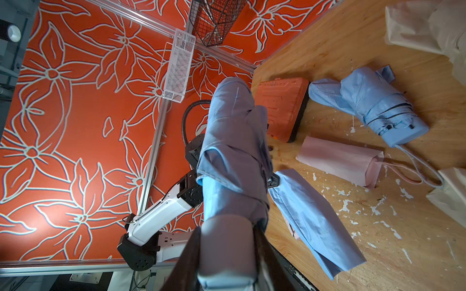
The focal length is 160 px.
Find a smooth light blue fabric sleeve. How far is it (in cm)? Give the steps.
Position in the image: (306, 209)
Edge pixels: (297, 233), (332, 208)
Span in pixels = sqrt((332 - 297)^2 + (233 - 208)^2) = 43 px
Real span: about 7.0 cm
Depth = focal length * real span / span in pixels = 160 * 7.0 / 43 = 26.0 cm
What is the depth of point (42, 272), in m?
0.621
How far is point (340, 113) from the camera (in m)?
0.407
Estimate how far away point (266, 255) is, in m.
0.073
